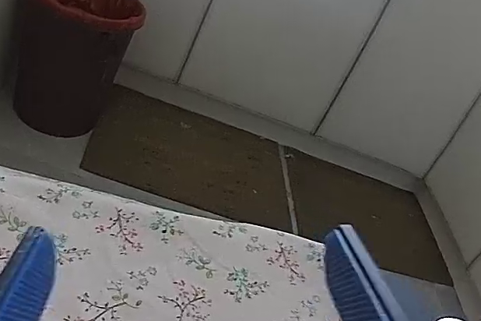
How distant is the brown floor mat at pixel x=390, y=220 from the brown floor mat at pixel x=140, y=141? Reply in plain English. About 72.3 cm, straight-line.
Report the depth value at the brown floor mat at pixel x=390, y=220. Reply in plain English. About 124.0 cm.
